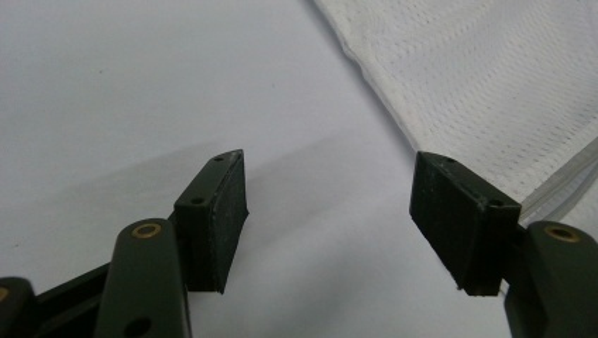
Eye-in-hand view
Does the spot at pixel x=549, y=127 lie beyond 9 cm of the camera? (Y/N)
Y
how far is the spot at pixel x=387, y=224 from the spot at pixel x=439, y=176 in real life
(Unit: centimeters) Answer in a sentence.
It comes to 5.6 cm.
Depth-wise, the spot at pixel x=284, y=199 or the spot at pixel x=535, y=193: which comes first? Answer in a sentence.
The spot at pixel x=284, y=199 is the nearer one.
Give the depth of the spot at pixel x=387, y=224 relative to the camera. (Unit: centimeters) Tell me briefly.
Estimated at 13.9 cm.
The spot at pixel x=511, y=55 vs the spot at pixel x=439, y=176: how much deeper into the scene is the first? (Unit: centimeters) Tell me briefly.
12.7 cm farther.
